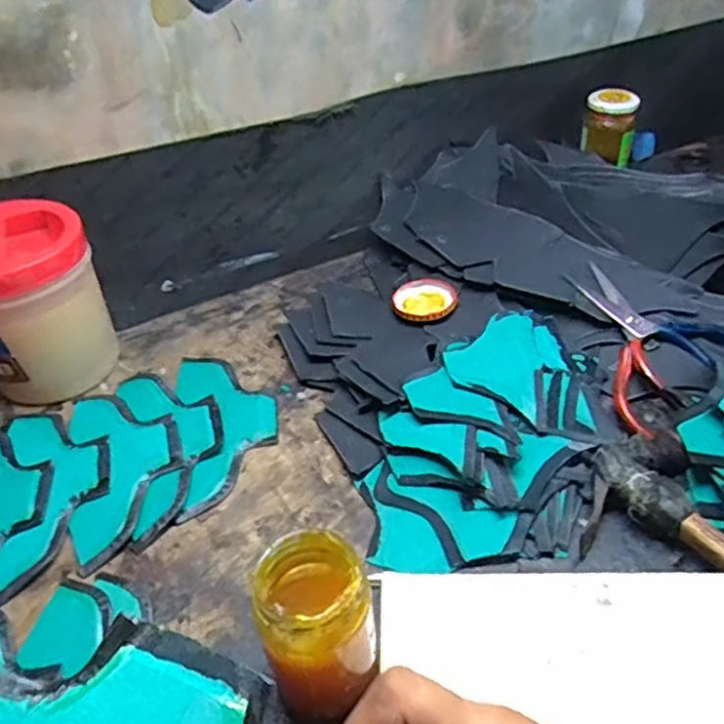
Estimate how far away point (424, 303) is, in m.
0.63
